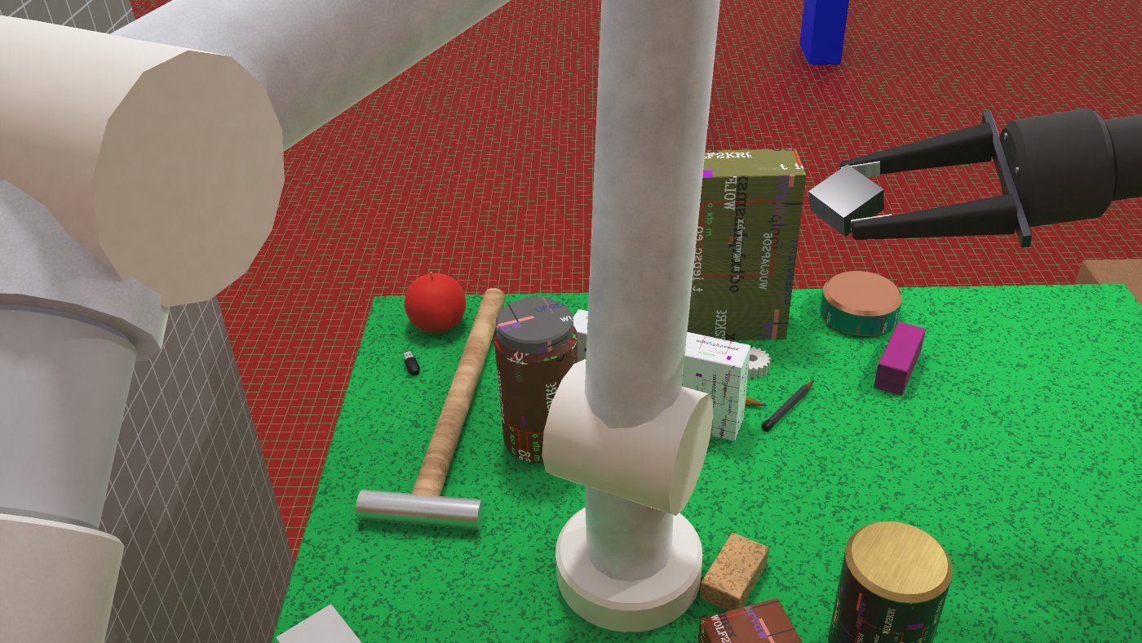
- the block at (900, 358) vs the spot at (168, 72) nearer: The spot at (168, 72).
- greater camera distance (the spot at (2, 206), the jar at (531, 368)): The jar at (531, 368).
- d(the can at (890, 586), the box at (734, 573)): 6 inches.
- the box at (734, 573) camera depth: 32 inches.
